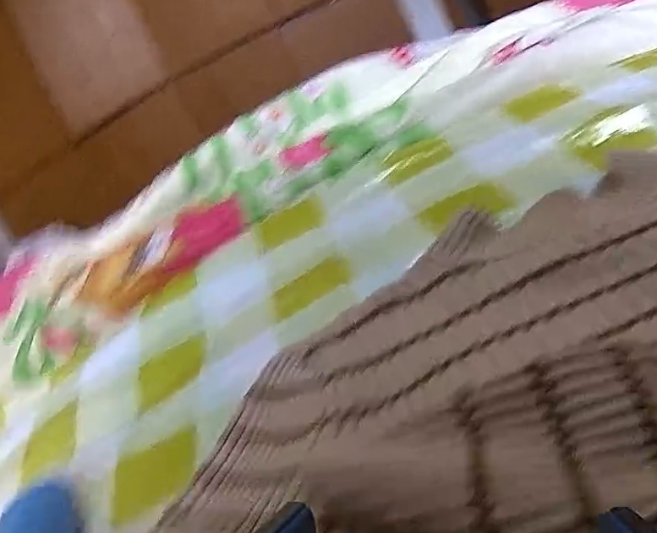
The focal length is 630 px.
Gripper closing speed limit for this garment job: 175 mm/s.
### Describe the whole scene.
A brown knitted garment with darker lines lies on a green and white checked cover with a colorful patterned border. Brown tiles are visible beyond the edge of the cover. A blue object shows at the lower left, and two dark tips show at the bottom edge.

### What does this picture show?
It shows a brown knit garment with dark stripes spread on a checked cover, seen from close above.

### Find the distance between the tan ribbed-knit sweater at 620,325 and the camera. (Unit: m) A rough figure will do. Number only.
0.23

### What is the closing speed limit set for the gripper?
The gripper's closing speed limit is 175 mm/s.

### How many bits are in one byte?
Eight bits

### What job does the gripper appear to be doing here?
Handling or folding a garment

